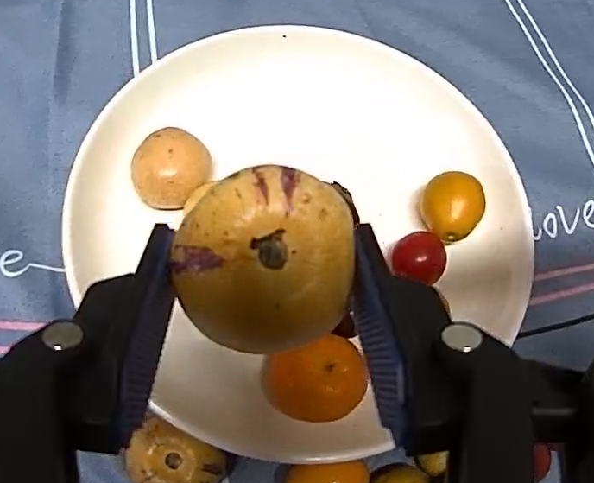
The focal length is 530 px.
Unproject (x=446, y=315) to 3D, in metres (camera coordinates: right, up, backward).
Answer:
(0.027, -0.014, -0.094)

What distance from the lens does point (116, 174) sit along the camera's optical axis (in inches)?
10.96

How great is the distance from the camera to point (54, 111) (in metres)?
0.30

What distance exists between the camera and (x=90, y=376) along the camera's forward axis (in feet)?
0.26

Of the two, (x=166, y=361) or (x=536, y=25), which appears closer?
(x=166, y=361)

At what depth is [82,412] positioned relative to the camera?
72 mm

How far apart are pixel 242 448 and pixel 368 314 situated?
0.15m

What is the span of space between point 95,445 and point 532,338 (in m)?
0.28

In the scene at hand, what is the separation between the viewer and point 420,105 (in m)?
0.32

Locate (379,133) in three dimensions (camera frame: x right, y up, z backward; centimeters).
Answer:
(5.2, 6.6, -32.6)

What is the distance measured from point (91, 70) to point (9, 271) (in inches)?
5.85

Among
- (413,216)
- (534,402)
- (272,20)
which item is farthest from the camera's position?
(272,20)

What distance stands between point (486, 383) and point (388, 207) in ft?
0.79

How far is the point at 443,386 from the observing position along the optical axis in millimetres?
80

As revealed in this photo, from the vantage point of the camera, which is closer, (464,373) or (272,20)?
(464,373)

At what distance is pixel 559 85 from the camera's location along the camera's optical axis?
365mm

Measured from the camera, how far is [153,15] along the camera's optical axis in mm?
354

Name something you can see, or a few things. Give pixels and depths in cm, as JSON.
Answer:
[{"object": "mandarin", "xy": [317, 374], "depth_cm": 23.5}, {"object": "white plate", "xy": [304, 79], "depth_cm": 32.6}, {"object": "tan fruit", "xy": [172, 167], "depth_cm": 27.0}, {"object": "cherry tomato", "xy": [418, 256], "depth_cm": 27.3}]
